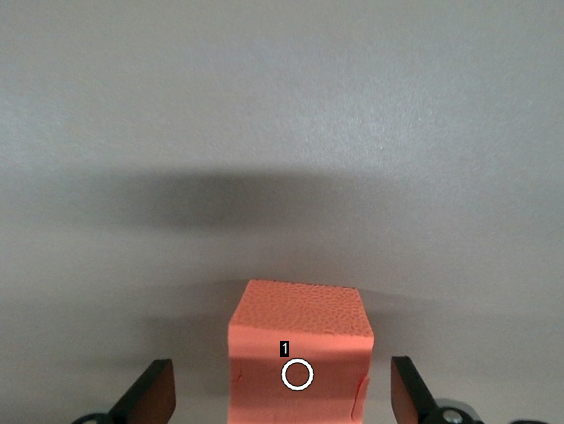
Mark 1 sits 10 millimeters from the gripper's fingertips.
